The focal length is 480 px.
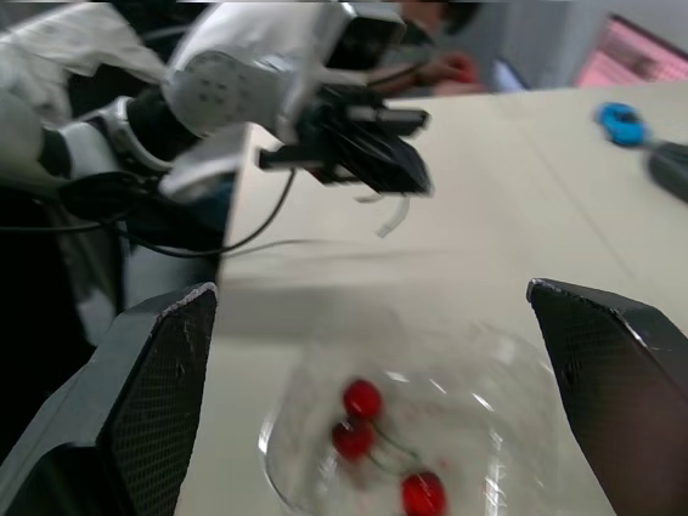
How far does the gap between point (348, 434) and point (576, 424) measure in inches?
10.02

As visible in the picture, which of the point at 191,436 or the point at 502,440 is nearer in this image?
the point at 191,436

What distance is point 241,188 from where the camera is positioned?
0.580 meters

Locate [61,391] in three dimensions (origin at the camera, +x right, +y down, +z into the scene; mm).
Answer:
(-36, 17, 60)

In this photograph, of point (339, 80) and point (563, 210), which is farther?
point (563, 210)

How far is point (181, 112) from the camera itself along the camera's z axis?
0.333 m

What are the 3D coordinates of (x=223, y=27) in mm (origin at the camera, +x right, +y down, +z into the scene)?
(-75, -143, 293)

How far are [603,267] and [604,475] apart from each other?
43.8 centimetres

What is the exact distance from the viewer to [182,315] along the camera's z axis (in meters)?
0.080

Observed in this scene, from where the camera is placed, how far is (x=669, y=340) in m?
0.068

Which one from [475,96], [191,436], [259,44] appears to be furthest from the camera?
[475,96]

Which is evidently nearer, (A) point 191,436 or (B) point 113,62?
(A) point 191,436

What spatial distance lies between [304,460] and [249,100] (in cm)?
24.6

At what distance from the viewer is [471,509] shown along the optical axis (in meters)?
0.300

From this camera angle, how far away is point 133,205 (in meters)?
0.379

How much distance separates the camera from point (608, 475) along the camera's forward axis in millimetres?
75

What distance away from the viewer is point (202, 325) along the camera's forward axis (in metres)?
0.092

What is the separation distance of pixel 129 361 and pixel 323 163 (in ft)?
0.876

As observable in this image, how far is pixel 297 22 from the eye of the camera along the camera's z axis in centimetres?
28.2

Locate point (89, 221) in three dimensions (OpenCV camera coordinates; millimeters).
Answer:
(-210, -30, 386)

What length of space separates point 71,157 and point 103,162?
0.080 ft

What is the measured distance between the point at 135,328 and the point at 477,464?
0.307m

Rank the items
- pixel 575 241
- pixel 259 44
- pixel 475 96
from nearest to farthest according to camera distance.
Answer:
pixel 259 44 → pixel 575 241 → pixel 475 96
